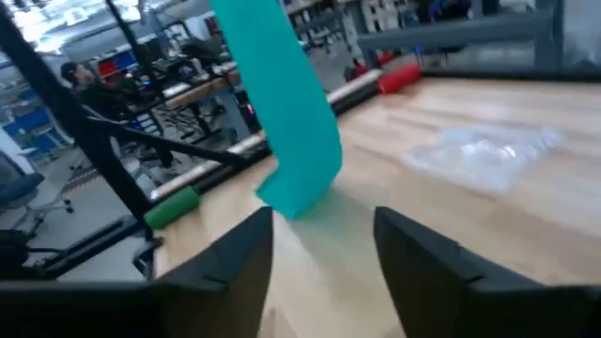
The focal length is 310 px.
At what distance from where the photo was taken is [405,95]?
0.66 meters

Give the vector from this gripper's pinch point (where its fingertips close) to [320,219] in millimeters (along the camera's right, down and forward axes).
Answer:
(20, 55, 327)

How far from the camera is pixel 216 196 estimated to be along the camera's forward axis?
63.6 cm

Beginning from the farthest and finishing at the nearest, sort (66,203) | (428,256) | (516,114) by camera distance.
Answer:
(66,203), (516,114), (428,256)

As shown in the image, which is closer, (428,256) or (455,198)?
(428,256)

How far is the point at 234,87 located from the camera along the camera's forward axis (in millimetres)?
2241

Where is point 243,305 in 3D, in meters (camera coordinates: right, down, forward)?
(-0.012, 0.030, 0.065)

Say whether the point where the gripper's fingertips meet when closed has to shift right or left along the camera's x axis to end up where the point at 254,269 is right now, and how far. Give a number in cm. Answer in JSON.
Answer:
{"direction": "left", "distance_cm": 2.1}

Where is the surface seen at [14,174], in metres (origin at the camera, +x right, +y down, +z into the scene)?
(-3.256, 0.073, 3.432)

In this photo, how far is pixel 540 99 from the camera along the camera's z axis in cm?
45.9

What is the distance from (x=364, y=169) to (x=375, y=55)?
6.261 feet

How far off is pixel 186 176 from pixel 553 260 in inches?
28.24

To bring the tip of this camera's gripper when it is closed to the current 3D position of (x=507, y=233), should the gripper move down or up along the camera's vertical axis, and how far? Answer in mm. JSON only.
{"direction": "down", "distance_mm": 47}

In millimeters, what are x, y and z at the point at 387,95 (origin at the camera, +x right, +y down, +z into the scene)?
(205, -169, 704)

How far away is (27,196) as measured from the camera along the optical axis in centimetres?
344.9

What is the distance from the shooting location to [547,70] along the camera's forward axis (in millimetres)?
507

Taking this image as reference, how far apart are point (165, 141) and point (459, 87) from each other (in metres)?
0.59

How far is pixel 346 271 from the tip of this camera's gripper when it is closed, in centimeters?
25.8

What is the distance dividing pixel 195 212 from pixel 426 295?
59.2 cm

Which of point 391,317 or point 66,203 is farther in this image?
point 66,203

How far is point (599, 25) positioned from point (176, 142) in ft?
5.59

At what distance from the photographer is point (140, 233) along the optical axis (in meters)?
0.64

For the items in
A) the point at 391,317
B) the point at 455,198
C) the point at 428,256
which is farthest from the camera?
the point at 455,198

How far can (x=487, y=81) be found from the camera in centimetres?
56.7

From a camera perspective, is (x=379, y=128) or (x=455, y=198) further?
(x=379, y=128)

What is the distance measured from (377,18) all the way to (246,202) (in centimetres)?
194.5

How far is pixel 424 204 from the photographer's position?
1.248 feet
